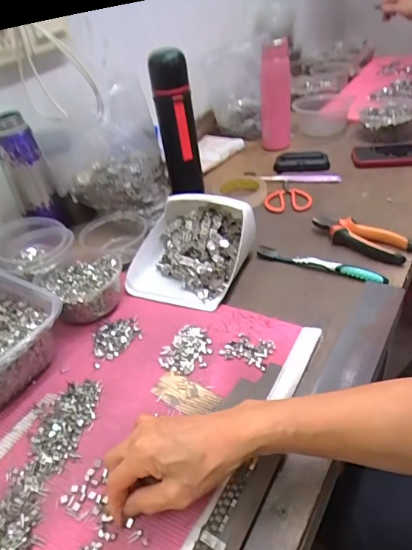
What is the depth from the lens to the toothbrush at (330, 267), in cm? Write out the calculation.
Opposite edges: (256, 250), (388, 280)
Real size across the line of sight ~ 19.2 cm
Apparent size = sqrt((388 - 256)**2 + (280 - 250)**2) = 135 px
Focal length ~ 430 px
Depth = focal length * real size / apparent size = 430 * 19.2 / 135 = 61.2 cm
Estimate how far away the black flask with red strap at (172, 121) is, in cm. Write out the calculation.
Opposite edges: (163, 47), (185, 193)
Real size across the line of sight ~ 26.3 cm
Apparent size = sqrt((185 - 163)**2 + (193 - 47)**2) = 148 px
Depth = focal length * real size / apparent size = 430 * 26.3 / 148 = 76.4 cm
